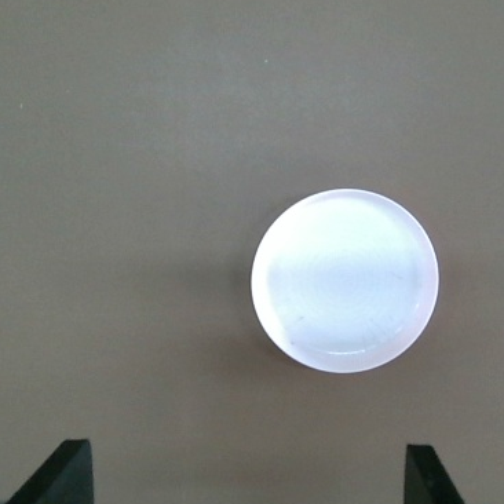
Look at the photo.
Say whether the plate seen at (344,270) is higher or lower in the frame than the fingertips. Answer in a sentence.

In the frame, the plate seen at (344,270) appears higher than the fingertips.

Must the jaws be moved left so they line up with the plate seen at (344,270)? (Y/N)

N

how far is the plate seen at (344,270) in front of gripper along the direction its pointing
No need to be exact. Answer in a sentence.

The forward offset of the plate seen at (344,270) from the gripper's fingertips along the gripper's pointing direction is 38 cm.

